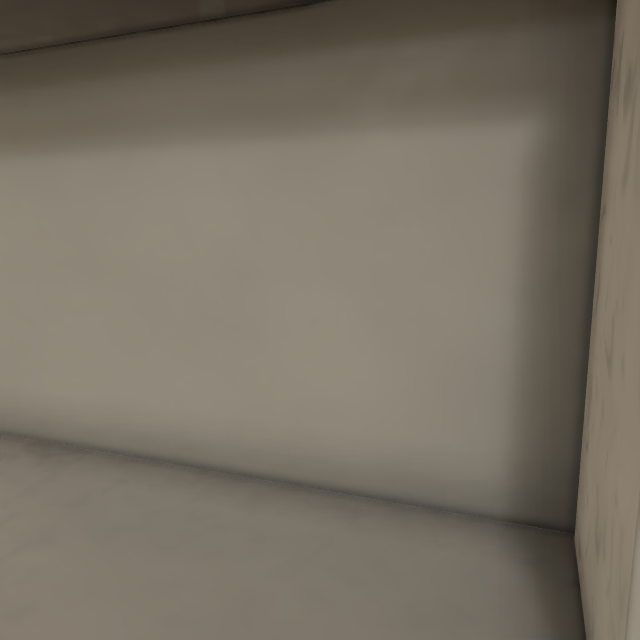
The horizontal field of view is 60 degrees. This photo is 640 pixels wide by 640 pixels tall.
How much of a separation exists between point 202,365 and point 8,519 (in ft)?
0.469

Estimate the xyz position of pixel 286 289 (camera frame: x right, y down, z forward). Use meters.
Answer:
(-0.020, -0.019, 0.334)

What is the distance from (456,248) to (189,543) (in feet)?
0.701

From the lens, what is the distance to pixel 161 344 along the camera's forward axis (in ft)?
1.232

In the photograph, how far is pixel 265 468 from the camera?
0.364 m

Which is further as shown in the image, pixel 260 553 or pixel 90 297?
pixel 90 297

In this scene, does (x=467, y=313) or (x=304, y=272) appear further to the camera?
(x=304, y=272)

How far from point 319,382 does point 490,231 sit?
0.437 ft

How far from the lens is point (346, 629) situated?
23.3 centimetres

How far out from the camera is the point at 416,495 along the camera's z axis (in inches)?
12.95

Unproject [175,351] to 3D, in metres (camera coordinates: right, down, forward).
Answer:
(-0.098, 0.021, 0.372)

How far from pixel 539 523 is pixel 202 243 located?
25.8 cm

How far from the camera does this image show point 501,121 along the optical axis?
0.898 feet

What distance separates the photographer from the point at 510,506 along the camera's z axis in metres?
0.309

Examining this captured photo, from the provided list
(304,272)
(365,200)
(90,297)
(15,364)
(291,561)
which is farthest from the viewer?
(15,364)

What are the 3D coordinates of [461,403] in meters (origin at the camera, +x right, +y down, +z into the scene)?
(0.079, 0.047, 0.308)

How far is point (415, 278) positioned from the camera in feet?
0.998

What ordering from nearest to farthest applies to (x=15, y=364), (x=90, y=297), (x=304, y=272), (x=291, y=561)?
(x=291, y=561) → (x=304, y=272) → (x=90, y=297) → (x=15, y=364)

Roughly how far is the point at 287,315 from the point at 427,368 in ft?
0.295

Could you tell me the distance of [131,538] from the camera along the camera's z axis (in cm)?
30.2

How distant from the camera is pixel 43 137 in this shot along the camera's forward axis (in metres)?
0.378

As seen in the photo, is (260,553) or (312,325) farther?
(312,325)

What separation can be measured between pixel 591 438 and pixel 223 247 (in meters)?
0.229
